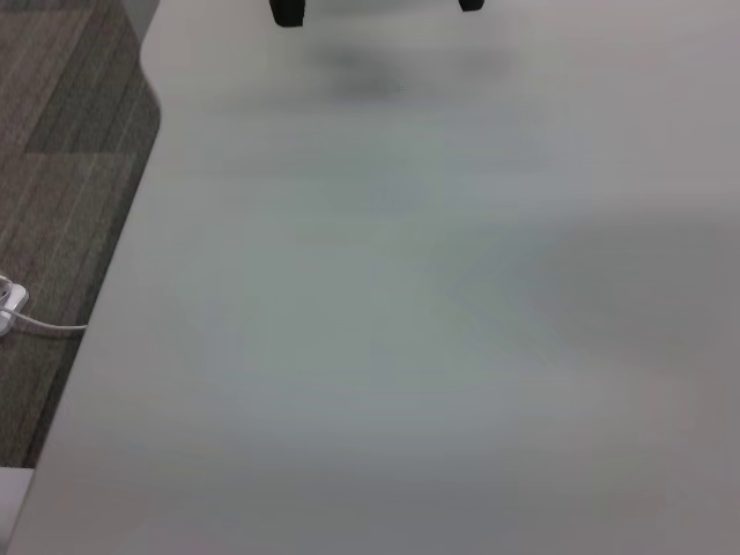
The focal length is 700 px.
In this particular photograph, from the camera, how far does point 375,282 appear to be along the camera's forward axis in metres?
0.257

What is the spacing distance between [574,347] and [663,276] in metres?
0.045

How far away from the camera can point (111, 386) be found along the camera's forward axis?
0.240m

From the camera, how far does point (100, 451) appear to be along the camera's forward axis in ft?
0.742

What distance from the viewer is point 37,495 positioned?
0.219 m

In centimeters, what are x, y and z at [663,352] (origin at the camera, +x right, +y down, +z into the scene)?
(9.4, 2.4, 23.3)

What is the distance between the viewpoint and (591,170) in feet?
0.924

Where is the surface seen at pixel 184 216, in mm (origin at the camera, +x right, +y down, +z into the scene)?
(-78, -25, 282)

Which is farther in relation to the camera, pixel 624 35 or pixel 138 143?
pixel 138 143

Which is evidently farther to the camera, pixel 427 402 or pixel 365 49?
pixel 365 49

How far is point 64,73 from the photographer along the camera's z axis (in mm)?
1553

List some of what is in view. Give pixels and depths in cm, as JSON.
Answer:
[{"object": "floor", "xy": [69, 175], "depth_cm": 137.3}]

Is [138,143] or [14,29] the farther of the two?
[14,29]

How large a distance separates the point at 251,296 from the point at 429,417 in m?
0.081

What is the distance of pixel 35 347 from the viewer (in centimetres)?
116.6

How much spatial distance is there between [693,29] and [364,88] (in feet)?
0.507

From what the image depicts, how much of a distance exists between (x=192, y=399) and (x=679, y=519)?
0.154m

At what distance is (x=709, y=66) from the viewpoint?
312mm
